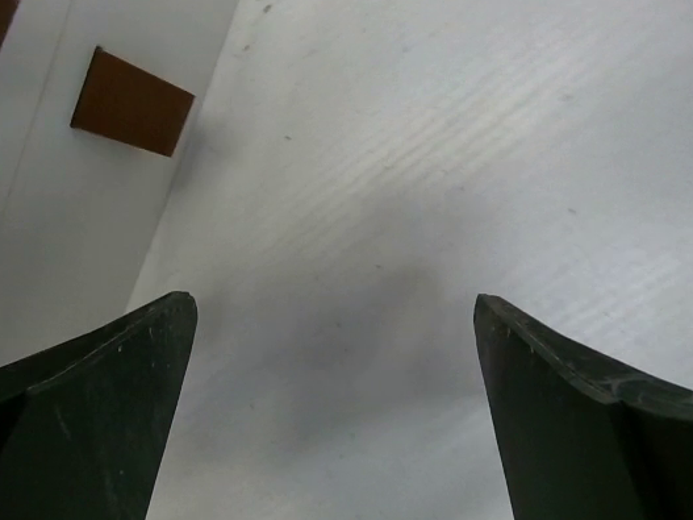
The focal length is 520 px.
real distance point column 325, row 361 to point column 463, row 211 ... 7.2 cm
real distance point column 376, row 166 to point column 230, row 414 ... 10.5 cm
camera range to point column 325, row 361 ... 18.6 cm
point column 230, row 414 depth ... 19.2 cm
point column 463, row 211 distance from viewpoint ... 17.5 cm
